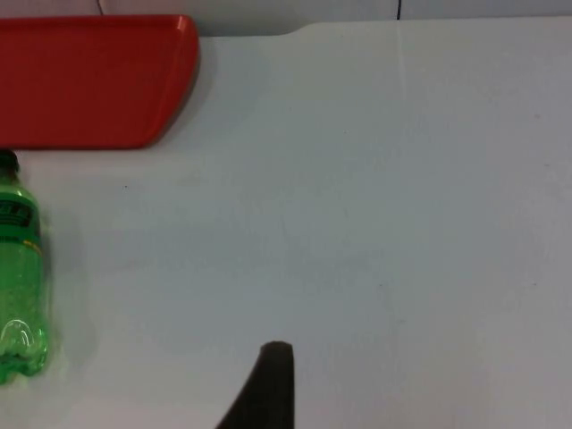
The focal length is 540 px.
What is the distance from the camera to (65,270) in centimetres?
49.1

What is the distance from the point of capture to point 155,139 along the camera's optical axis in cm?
58.9

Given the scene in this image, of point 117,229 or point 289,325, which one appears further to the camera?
point 117,229

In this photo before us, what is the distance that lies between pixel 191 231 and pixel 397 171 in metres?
0.21

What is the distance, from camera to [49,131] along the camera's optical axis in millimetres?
609

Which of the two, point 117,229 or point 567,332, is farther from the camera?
point 117,229

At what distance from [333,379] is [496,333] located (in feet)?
0.43

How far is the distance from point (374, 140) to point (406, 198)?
0.09 m

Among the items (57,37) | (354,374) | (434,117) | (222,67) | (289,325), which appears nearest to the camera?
(354,374)

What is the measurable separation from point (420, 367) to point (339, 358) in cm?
6.1

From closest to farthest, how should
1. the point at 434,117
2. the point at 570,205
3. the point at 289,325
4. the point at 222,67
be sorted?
the point at 289,325 → the point at 570,205 → the point at 434,117 → the point at 222,67

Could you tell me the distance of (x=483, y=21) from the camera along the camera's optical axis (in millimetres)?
698

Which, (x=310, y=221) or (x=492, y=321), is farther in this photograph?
(x=310, y=221)

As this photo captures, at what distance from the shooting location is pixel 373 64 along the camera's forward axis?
65.7 centimetres

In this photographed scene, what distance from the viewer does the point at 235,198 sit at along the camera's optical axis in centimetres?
53.3

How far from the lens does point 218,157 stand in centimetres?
57.2

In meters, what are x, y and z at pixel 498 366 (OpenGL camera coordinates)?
(0.158, -0.101, -0.408)

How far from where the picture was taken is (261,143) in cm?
58.1

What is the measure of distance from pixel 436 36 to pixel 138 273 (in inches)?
18.55

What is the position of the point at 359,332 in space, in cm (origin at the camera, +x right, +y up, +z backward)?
(5.9, -8.2, -43.2)

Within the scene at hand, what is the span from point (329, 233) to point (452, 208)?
0.12 m

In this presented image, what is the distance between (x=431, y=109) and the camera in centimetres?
59.8

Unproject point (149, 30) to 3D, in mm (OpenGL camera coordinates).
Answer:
(-179, 265, -728)
